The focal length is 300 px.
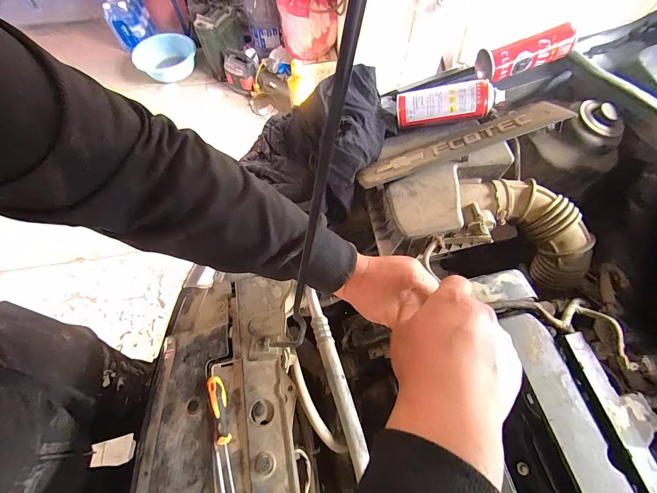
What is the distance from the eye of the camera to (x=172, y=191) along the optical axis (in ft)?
0.91

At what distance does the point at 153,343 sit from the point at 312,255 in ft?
3.84

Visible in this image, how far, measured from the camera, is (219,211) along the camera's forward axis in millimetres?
299

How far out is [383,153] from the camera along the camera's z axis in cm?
56.3

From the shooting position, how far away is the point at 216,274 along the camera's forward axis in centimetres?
53.5

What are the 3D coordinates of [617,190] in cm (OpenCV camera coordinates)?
(58.0, -11.2, 60.5)

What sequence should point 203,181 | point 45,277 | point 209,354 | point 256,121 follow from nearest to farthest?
point 203,181
point 209,354
point 45,277
point 256,121

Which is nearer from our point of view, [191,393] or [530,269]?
[191,393]

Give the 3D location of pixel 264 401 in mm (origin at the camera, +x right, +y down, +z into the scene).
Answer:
(-91, 222, 429)

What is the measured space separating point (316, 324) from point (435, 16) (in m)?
1.48

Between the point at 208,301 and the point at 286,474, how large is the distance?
27.5 centimetres

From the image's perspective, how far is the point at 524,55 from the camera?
561mm

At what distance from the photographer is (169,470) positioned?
1.292 ft

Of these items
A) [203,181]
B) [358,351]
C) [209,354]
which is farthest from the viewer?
[358,351]

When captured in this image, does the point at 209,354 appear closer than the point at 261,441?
No

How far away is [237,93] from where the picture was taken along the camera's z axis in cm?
176.3

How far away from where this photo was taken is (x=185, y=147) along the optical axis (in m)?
0.28

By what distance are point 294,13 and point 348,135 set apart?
4.373 ft

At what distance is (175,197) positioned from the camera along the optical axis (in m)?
0.28

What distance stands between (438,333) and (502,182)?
396 mm

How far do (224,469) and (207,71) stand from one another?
197.9 centimetres

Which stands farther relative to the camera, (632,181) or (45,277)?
(45,277)

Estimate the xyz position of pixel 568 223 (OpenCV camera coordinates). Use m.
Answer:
(0.390, -0.037, 0.488)
